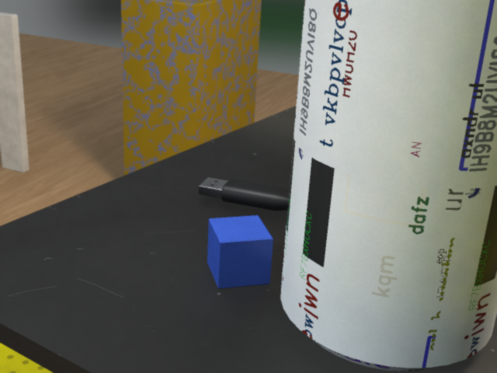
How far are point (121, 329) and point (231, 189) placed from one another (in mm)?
110

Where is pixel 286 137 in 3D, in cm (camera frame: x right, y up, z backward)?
(2.3, 3.0, -42.2)

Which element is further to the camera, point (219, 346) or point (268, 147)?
point (268, 147)

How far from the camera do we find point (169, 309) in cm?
23.9

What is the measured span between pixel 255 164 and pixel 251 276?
12.9 cm

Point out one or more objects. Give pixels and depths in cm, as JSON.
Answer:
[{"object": "USB stick", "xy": [246, 193], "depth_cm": 31.9}]

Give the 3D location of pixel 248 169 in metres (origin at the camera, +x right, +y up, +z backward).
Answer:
(0.000, 0.009, -0.368)

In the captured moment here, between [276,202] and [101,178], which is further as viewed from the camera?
[101,178]

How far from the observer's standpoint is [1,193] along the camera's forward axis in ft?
9.022

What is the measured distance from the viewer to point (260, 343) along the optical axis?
224 millimetres

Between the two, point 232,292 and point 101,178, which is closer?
point 232,292

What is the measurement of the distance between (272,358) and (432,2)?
11.8cm

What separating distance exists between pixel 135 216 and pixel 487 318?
15.9 cm

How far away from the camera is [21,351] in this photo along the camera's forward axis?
22.4 centimetres

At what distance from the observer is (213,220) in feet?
0.858

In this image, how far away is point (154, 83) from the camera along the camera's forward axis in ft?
8.602

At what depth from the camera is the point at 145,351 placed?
217mm

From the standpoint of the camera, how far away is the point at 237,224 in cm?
25.9
